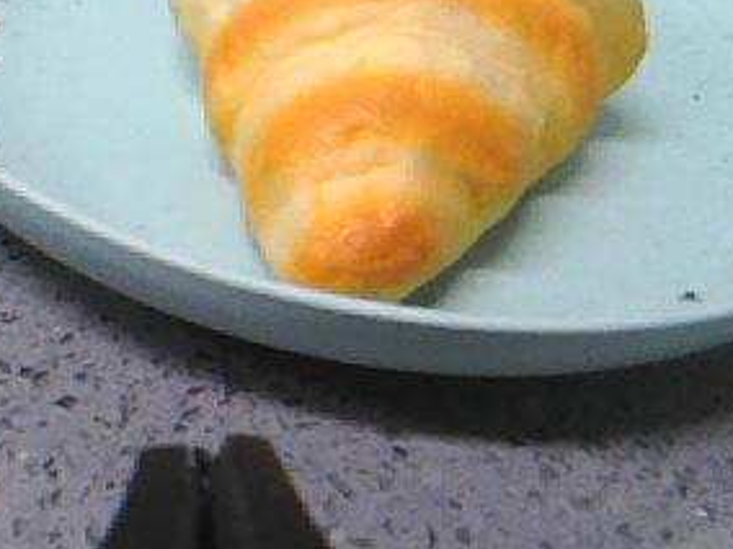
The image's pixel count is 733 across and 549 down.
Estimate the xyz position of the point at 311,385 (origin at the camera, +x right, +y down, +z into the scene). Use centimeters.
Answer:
(-0.8, 1.6, 18.8)

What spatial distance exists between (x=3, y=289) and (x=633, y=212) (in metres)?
0.11

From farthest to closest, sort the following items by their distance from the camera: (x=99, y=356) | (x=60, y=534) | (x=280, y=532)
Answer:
(x=99, y=356) > (x=60, y=534) > (x=280, y=532)

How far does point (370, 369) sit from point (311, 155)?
0.03m

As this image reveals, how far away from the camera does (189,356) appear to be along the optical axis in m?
0.19

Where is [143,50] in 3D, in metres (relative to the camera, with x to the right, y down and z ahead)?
(-0.044, -0.044, 0.243)

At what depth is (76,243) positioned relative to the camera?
17.0 centimetres

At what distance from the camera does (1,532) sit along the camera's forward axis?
15.9 centimetres

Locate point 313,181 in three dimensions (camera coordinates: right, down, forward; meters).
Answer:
(-0.008, -0.014, 0.187)

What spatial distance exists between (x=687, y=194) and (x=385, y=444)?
0.282ft

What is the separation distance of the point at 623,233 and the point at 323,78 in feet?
0.21

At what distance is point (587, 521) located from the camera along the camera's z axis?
0.18m

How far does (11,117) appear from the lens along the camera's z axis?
0.22m

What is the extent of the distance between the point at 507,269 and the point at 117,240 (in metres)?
0.07

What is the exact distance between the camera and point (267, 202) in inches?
7.55

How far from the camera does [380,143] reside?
7.41 inches

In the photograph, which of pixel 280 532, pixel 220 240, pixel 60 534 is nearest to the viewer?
pixel 280 532

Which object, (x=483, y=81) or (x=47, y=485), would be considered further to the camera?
(x=483, y=81)

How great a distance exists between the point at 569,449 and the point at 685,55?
0.377ft

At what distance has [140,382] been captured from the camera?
0.599 ft

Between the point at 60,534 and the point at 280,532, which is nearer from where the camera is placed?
the point at 280,532

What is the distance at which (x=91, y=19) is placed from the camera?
247 mm

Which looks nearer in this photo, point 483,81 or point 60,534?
point 60,534
